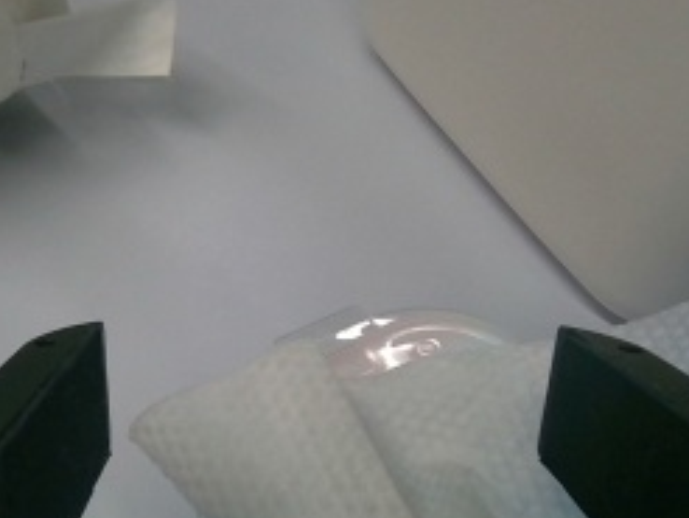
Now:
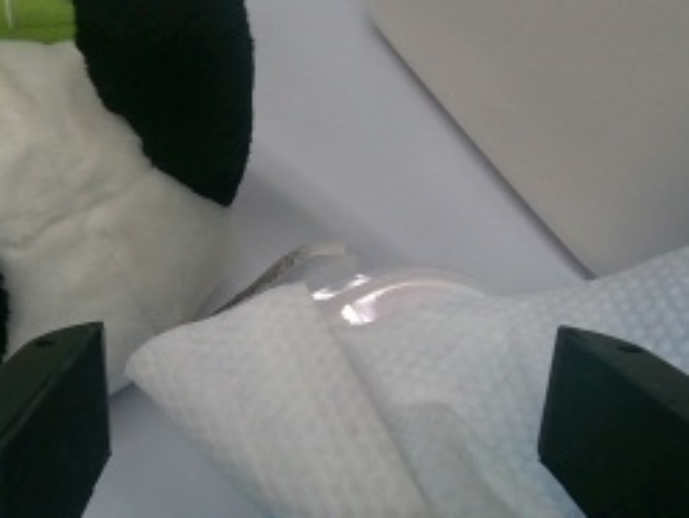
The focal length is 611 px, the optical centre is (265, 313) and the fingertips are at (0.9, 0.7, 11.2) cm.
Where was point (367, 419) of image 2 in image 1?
[385, 494]
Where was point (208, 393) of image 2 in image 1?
[216, 463]
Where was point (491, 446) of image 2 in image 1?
[518, 510]
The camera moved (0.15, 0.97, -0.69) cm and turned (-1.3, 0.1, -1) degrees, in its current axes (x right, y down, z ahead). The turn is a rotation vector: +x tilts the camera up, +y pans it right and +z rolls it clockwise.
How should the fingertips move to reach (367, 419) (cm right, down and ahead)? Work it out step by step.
In image 1: (385, 494)
Lens distortion: small
Without the rotation = (385, 494) rotated by (1.3, -0.1, 1) degrees = (380, 481)
Parallax in y = 481 − 419 = 62 px
Pixels from centre = 481 − 313 = 168 px
Depth = (focal length × move down − pixels from centre × move ahead) ÷ parallax = (611 × 0.97 − 168 × (-0.69)) ÷ 62 = (592.67 − (-115.92)) ÷ 62 = 708.59 ÷ 62 = 11.4 cm
Right of the camera = (x − centre x) × depth ÷ focal length = (367 − 265) × 11.4 ÷ 611 = 1.9 cm
Down from the camera = (y − centre y) × depth ÷ focal length = (419 − 313) × 11.4 ÷ 611 = 2.0 cm
Offset = (right, down, depth) − fingertips = (1.9, 2.0, 11.4) − (0.9, 0.7, 11.2) = (1.0, 1.3, 0.2) cm
Is that point where the fingertips would close? maybe
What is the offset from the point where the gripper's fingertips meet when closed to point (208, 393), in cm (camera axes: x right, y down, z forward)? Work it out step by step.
In image 1: (216, 463)
Lens distortion: small
Without the rotation = (216, 463) rotated by (1.3, -0.1, 1) degrees = (213, 448)
Parallax in y = 448 − 393 = 55 px
Pixels from centre = 448 − 313 = 135 px
Depth = (focal length × move down − pixels from centre × move ahead) ÷ parallax = (611 × 0.97 − 135 × (-0.69)) ÷ 55 = (592.67 − (-93.15)) ÷ 55 = 685.82 ÷ 55 = 12.5 cm
Right of the camera = (x − centre x) × depth ÷ focal length = (208 − 265) × 12.5 ÷ 611 = -1.2 cm
Down from the camera = (y − centre y) × depth ÷ focal length = (393 − 313) × 12.5 ÷ 611 = 1.6 cm
Offset = (right, down, depth) − fingertips = (-1.2, 1.6, 12.5) − (0.9, 0.7, 11.2) = (-2.1, 0.9, 1.3) cm
Is that point where the fingertips would close? maybe
